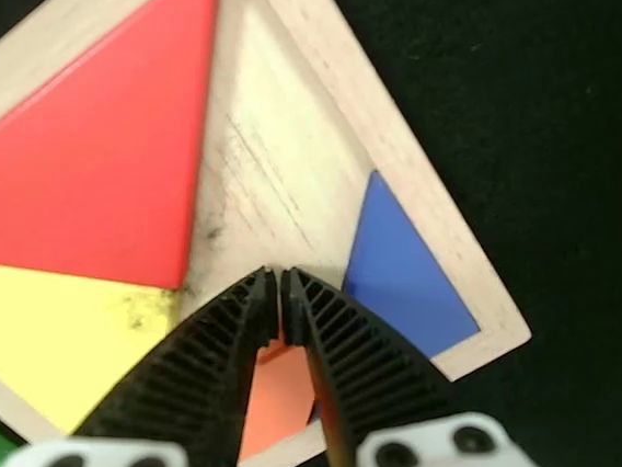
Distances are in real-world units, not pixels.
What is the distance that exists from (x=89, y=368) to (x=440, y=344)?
94 mm

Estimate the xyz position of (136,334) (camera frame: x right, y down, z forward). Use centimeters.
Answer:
(-4.5, 2.6, 13.0)

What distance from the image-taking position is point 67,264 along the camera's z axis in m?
0.120

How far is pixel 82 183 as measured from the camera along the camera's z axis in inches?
4.40

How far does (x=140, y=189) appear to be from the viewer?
0.372 feet

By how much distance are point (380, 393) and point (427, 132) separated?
0.194 ft

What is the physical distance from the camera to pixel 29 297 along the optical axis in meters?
0.124

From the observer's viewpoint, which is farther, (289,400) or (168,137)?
(289,400)

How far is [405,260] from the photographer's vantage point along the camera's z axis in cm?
12.5

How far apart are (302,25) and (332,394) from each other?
7.3 centimetres

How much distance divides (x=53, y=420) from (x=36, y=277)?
44mm

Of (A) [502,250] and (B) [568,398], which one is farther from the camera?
(B) [568,398]

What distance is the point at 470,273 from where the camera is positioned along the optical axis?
128 mm

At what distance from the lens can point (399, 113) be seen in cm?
11.1

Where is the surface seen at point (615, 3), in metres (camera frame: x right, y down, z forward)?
(0.066, -0.050, 0.106)

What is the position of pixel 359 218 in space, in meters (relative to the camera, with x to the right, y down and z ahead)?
(0.012, -0.004, 0.123)

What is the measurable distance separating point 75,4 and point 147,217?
1.82 inches

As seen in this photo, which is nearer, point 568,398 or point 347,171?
point 347,171

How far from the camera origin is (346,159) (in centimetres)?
11.6

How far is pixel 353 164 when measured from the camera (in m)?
0.117
